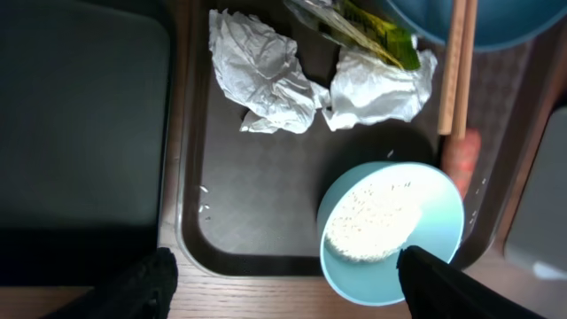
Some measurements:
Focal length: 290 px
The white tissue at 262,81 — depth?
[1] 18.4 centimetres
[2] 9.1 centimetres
[1] 18.4 centimetres
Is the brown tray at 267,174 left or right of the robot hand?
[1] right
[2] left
[2] left
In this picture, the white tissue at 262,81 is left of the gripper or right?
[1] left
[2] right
[1] left
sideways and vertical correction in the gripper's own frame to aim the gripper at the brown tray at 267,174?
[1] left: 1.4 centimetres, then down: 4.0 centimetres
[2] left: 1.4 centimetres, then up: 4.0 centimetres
[1] left: 1.4 centimetres, then down: 4.0 centimetres
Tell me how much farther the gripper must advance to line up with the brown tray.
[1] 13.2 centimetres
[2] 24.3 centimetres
[1] 13.2 centimetres
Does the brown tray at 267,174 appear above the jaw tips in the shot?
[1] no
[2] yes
[2] yes
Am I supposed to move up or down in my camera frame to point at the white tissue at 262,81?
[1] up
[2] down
[1] up
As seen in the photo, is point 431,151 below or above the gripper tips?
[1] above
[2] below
[1] above
